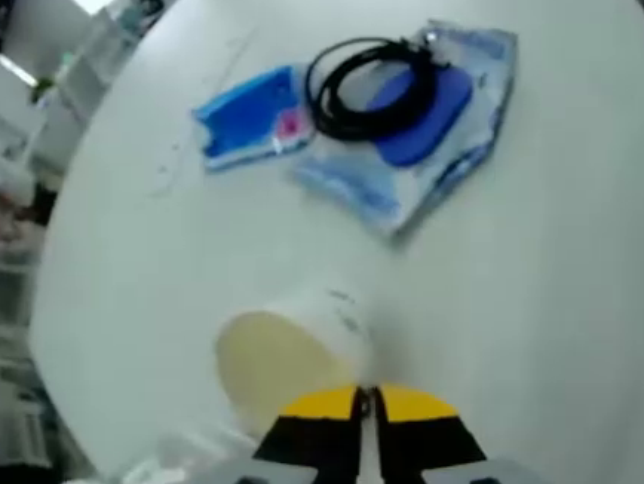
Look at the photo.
Which is farther from the spot the photo was taken from, pixel (422, 322) or pixel (230, 165)? Answer in a sentence.
Answer: I think pixel (230, 165).
Which is further off, pixel (355, 20) or pixel (272, 198)? Answer in a sentence.
Answer: I'd go with pixel (355, 20).
Checking: how far is pixel (524, 281) from my camera right now? Roughly is fine. Tell me briefly.
Answer: About 17 centimetres from the camera.
what is distance of pixel (579, 88) to the camera
Roughly is fine. Tell me briefly.
Answer: Roughly 18 centimetres from the viewpoint.
how far apart pixel (355, 20) and pixel (579, 88)
Roughly is fine. Tell me briefly.
Answer: Estimated: 26 centimetres.
How far does the camera sit from pixel (569, 207)? Roughly is fine. Answer in a sentence.
Answer: The camera is 17 centimetres from pixel (569, 207).
